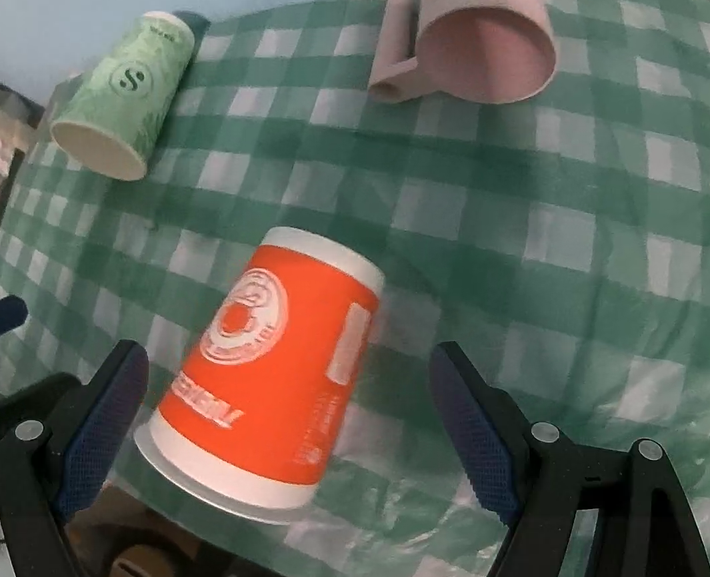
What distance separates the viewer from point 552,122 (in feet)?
0.640

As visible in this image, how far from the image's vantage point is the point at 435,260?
0.203 meters

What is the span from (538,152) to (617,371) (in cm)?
11.7

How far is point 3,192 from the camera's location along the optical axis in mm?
469

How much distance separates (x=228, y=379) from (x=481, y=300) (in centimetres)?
12.0

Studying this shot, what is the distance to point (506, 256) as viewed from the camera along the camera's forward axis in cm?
19.2

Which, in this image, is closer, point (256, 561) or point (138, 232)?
point (256, 561)

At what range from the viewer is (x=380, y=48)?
0.219 meters

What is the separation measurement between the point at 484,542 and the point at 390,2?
32.0 centimetres

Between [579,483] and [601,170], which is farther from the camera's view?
[601,170]

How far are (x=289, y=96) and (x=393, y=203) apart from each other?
0.113m

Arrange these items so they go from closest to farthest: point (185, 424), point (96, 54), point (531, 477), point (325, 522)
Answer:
point (531, 477) < point (185, 424) < point (325, 522) < point (96, 54)

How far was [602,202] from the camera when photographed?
0.179m

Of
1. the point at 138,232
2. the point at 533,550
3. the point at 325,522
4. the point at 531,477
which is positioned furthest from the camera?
the point at 138,232

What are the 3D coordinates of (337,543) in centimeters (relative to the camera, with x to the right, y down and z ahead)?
(-0.4, 13.3, 18.5)

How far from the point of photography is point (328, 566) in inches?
7.19

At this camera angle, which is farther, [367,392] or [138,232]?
[138,232]

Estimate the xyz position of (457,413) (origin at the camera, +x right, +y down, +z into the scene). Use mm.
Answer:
(27, 33, 102)

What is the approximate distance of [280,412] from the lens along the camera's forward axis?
140 millimetres

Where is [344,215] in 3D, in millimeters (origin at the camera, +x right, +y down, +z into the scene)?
(-6, -40, 224)

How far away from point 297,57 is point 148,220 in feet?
0.536

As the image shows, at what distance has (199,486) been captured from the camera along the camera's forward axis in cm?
12.6

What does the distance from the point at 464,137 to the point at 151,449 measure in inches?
8.37
